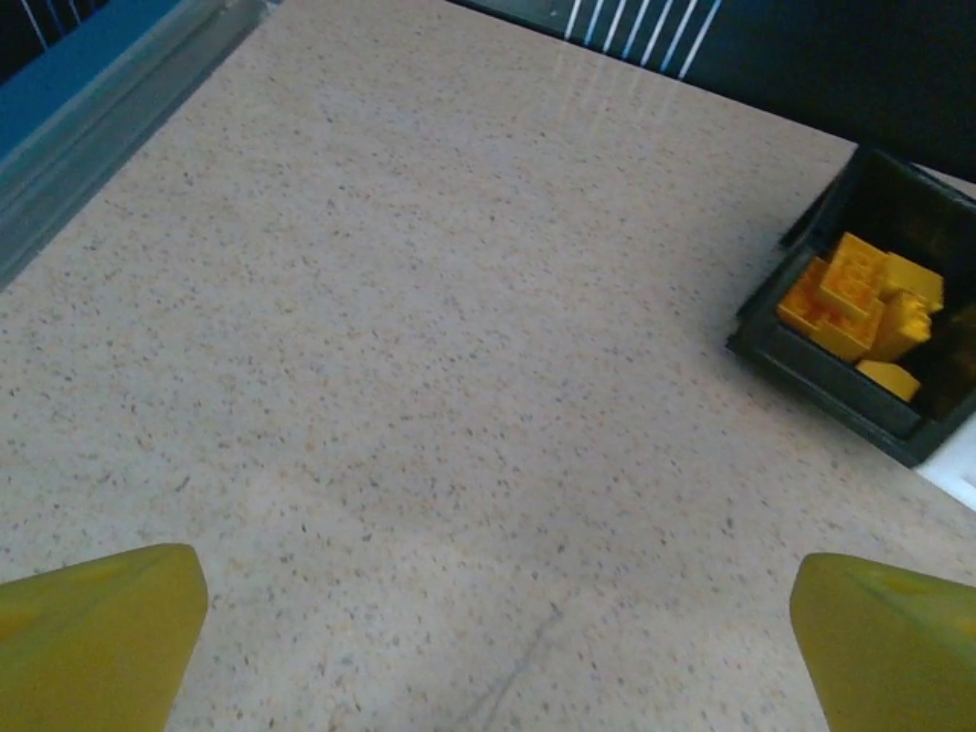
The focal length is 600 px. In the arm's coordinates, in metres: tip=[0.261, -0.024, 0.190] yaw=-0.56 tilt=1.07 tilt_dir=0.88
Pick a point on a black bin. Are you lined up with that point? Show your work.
Black bin: pixel (831, 389)
Spot straight below the gripper: (395, 685)
Gap right in the picture ≈ 0.222 m
Gap up in the picture ≈ 0.147 m
Picture right, in the arm's axes = (cos(yaw), sin(yaw)) = (cos(-0.56), sin(-0.56)) = (0.847, -0.531)
Picture up, in the arm's axes = (-sin(yaw), cos(yaw)) = (0.531, 0.847)
Move = gap right × picture right + gap up × picture up = 0.222 × (0.847, -0.531) + 0.147 × (0.531, 0.847) = (0.266, 0.007) m
Target = tip + move = (0.261, -0.024) + (0.266, 0.007) = (0.527, -0.017) m
Length of the move = √(0.266² + 0.007²) = 0.266 m
Lined up (within 0.02 m)? 0.266 ≥ 0.02, so no
